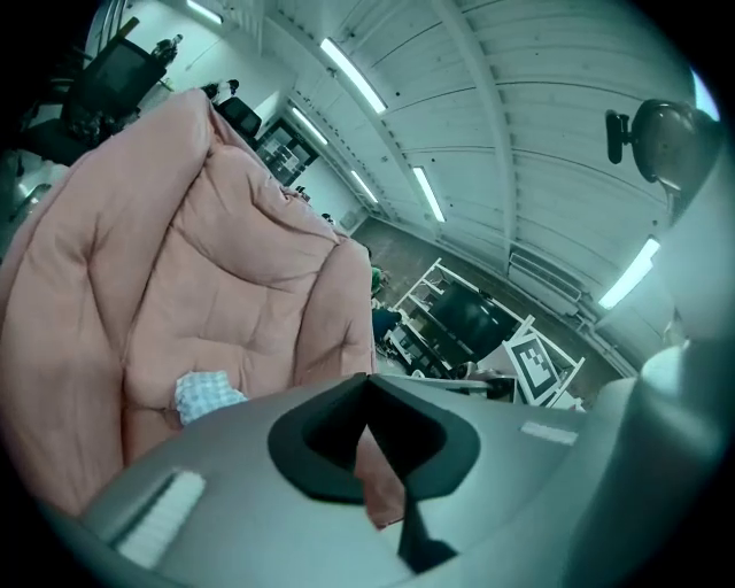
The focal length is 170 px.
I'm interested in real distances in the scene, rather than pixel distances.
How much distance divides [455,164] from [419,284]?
233.4 centimetres

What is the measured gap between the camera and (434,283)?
3.62 m

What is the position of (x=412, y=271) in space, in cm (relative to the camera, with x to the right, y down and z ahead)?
(116.0, -51.2, 427.7)

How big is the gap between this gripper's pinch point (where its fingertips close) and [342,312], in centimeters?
35.0

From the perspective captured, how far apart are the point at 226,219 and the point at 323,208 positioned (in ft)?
17.31

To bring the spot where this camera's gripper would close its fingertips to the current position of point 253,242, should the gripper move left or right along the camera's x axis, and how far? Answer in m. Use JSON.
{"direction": "left", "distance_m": 0.239}

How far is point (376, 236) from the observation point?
5.31m

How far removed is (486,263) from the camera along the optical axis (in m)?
3.32

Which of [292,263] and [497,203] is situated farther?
[497,203]

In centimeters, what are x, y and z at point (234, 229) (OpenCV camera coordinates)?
(-25.1, -12.0, 27.3)

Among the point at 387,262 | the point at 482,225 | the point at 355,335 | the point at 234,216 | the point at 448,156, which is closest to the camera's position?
the point at 234,216

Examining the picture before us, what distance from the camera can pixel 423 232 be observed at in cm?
449.2

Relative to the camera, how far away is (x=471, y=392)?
0.12m

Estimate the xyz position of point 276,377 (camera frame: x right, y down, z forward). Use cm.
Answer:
(-21.7, 20.5, 36.3)

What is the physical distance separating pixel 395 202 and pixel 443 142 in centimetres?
282.9

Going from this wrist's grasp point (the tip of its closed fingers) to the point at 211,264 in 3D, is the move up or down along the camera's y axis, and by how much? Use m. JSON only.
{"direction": "up", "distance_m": 0.106}

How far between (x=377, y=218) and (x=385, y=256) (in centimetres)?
135.9

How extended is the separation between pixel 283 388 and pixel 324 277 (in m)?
0.31

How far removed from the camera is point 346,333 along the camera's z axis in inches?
17.58

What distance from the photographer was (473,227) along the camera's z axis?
3.03 meters

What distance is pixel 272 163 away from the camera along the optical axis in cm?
411.5

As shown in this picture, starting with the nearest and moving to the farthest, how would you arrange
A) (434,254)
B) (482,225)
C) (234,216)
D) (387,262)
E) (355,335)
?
1. (234,216)
2. (355,335)
3. (482,225)
4. (434,254)
5. (387,262)

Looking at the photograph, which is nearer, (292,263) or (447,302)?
(292,263)

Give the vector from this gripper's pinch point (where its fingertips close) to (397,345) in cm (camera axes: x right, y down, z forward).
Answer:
(59.4, 98.6, 314.6)

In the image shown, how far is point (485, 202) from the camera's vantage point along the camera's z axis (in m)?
2.33

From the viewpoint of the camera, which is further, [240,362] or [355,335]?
[355,335]

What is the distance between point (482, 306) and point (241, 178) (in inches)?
126.62
